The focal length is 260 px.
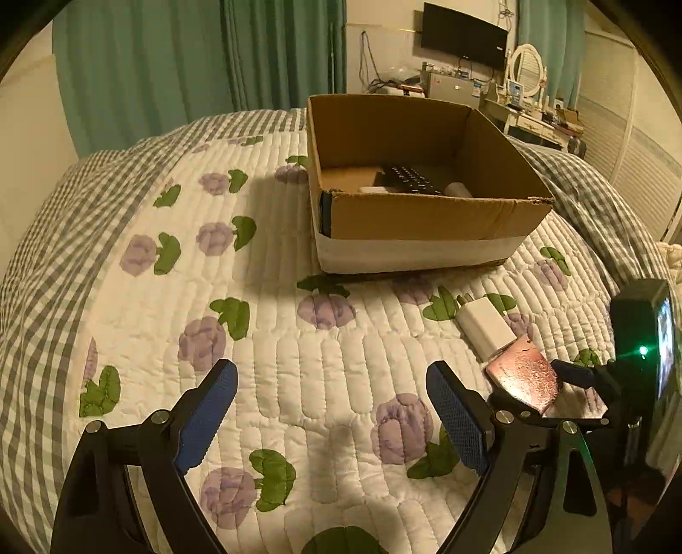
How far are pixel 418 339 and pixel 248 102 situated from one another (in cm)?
223.6

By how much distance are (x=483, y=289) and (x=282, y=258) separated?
0.662 ft

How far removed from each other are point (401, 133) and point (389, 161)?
0.154ft

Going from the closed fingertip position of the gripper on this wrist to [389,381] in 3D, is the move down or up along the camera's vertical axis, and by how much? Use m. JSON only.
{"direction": "down", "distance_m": 0.025}

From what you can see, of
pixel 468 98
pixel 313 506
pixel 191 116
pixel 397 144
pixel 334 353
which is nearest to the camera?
pixel 313 506

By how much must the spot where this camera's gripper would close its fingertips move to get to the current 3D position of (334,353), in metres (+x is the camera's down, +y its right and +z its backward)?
(0.007, 0.003, -0.045)

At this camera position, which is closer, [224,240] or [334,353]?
[334,353]

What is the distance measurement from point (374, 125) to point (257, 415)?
0.32 m

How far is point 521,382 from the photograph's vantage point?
0.17 meters

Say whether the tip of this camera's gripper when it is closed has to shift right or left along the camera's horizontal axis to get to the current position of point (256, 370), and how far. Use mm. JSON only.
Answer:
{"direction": "left", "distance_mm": 48}

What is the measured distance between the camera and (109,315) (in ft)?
0.46

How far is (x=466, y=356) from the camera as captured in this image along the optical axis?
0.19 m

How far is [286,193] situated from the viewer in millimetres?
290

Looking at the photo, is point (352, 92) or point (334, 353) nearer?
point (334, 353)

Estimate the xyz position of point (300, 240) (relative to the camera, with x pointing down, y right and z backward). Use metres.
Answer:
(-0.050, -0.029, -0.252)

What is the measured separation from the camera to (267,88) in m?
1.57

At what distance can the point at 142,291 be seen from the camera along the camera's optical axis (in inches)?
6.76

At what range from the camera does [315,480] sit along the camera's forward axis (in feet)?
0.42

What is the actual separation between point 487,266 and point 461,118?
19.9 centimetres

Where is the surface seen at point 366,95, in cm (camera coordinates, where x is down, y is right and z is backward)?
(-22.1, 4.0, -23.3)

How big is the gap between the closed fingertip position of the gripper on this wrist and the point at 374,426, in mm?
59

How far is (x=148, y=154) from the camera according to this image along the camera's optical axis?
13.25 inches

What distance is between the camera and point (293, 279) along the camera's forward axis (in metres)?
0.23

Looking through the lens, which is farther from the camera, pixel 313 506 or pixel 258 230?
pixel 258 230

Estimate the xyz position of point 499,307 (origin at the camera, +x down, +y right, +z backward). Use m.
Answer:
(0.016, 0.166, -0.220)

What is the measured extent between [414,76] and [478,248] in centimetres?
172.0

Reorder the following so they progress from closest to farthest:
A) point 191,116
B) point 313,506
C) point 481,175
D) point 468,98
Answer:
1. point 313,506
2. point 481,175
3. point 191,116
4. point 468,98
